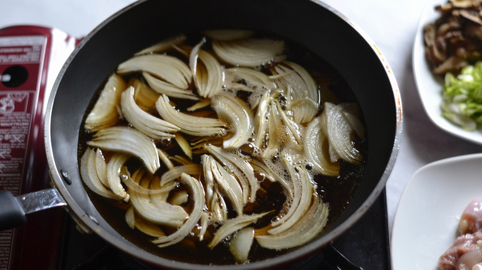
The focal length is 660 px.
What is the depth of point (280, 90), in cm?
55.0
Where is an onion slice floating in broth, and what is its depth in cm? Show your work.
Pixel: (297, 199)
Endpoints: (285, 230), (302, 168)
Size in the image = √((302 − 285)² + (230 − 168)²) = 64 px
Actual size ≈ 4.8 cm
Distance = focal length × actual size / size in the image = 660 × 4.8 / 64 = 49.5 cm
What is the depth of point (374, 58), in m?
0.515
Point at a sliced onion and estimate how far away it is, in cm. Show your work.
Pixel: (249, 51)
Endpoints: (214, 51), (283, 50)
Size in the image = √((283 − 214)² + (51 − 50)²) = 69 px
Actual size ≈ 6.1 cm
Distance = focal length × actual size / size in the image = 660 × 6.1 / 69 = 58.3 cm
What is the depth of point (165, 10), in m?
0.568
